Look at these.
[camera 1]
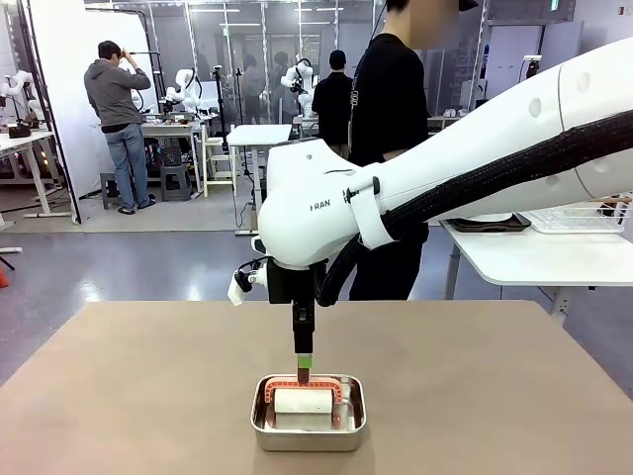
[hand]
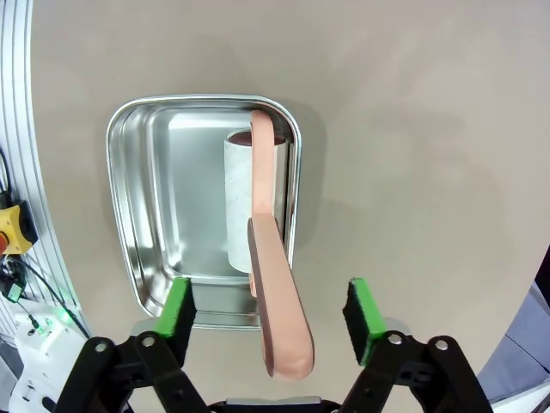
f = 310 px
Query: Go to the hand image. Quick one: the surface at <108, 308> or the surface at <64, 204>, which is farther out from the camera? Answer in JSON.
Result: {"result": "surface at <108, 308>"}
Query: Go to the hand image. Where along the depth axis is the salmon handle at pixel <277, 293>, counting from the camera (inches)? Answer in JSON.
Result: {"result_in": 5.1}
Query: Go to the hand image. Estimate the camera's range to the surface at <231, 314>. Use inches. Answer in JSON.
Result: {"result_in": 10.2}
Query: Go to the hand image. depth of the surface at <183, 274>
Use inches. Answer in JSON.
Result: {"result_in": 11.3}
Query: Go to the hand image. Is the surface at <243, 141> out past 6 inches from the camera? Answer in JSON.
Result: {"result": true}
